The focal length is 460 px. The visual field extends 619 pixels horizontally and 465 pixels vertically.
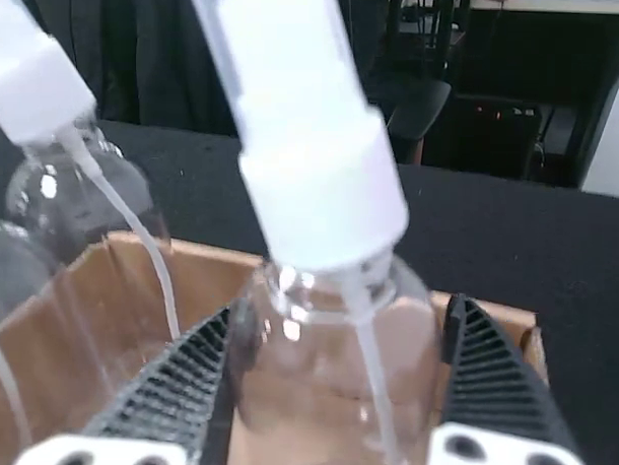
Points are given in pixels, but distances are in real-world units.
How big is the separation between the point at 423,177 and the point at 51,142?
0.220m

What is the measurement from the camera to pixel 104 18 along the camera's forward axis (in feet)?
1.534

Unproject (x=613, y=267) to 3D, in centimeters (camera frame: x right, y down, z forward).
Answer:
(14.2, 1.6, 21.7)

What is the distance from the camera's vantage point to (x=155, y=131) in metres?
0.349

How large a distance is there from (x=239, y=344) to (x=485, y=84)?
4.667 feet

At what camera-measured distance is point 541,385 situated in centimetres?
9.0

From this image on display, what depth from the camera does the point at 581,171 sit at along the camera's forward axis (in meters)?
1.356

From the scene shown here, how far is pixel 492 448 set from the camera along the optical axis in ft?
0.245

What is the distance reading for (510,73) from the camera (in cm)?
130.5

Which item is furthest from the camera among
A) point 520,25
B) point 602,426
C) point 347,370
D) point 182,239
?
point 520,25

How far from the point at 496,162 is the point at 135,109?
3.835 feet

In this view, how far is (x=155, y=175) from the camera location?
0.297 meters

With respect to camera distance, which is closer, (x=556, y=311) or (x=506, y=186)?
(x=556, y=311)

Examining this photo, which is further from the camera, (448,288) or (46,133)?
(448,288)

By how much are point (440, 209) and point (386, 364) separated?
175 millimetres

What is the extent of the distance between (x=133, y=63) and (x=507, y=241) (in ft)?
1.439

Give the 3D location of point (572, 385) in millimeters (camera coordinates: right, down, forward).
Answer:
(95, 55, 169)

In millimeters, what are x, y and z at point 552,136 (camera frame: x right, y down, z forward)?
(731, -289, 1396)

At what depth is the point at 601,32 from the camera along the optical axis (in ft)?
3.849

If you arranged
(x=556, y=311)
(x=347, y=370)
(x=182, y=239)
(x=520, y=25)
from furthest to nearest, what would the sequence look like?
(x=520, y=25), (x=182, y=239), (x=556, y=311), (x=347, y=370)

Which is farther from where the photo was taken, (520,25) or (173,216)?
(520,25)

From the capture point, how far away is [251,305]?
10.2 cm

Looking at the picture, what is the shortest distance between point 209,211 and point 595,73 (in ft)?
4.383
